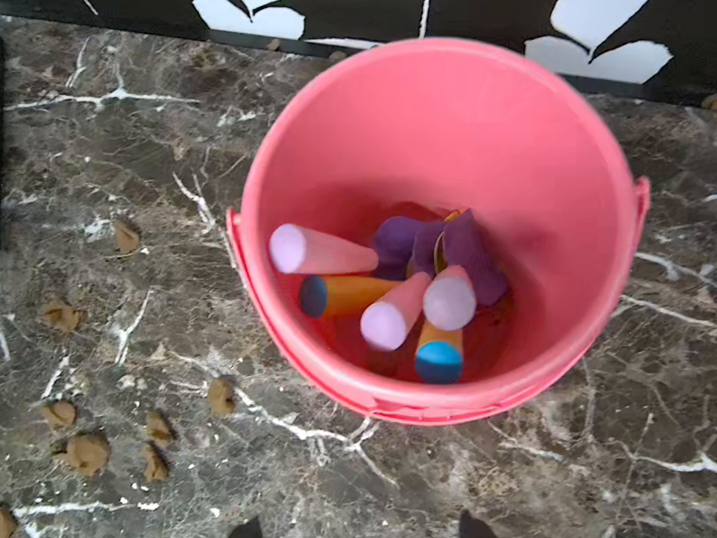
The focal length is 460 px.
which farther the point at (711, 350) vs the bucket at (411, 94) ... the point at (711, 350)
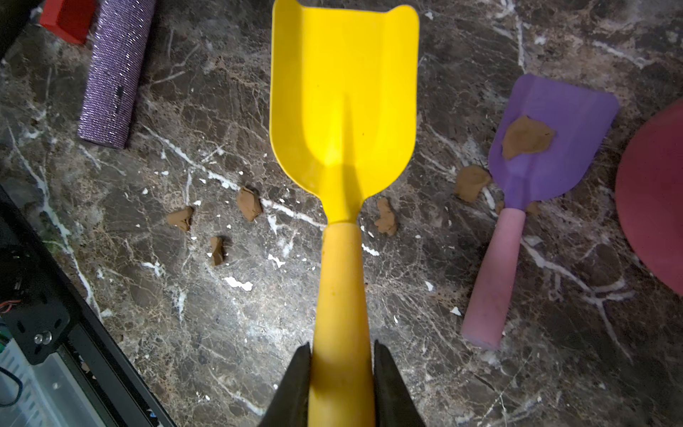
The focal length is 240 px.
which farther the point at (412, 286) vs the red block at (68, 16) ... the red block at (68, 16)
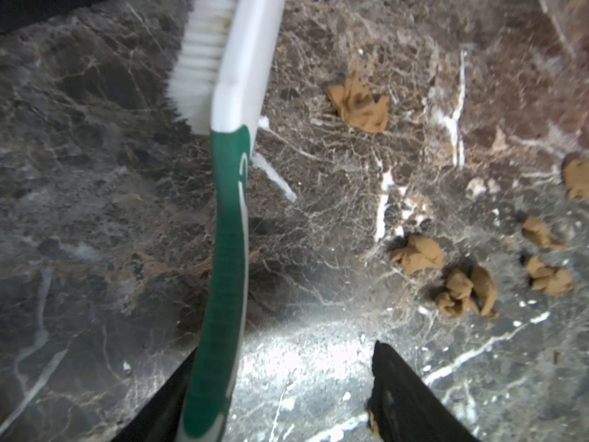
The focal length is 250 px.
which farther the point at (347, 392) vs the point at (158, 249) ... the point at (347, 392)
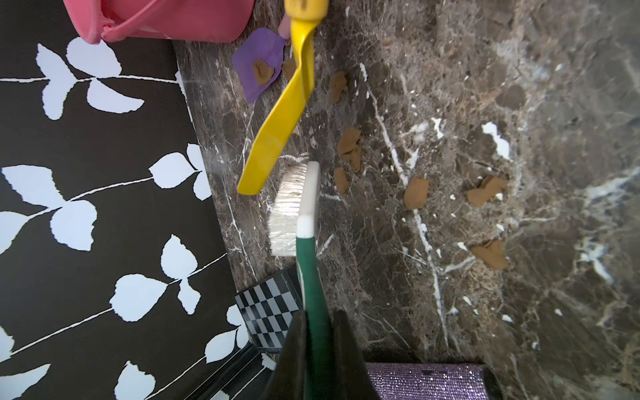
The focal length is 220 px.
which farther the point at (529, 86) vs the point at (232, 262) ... the point at (232, 262)
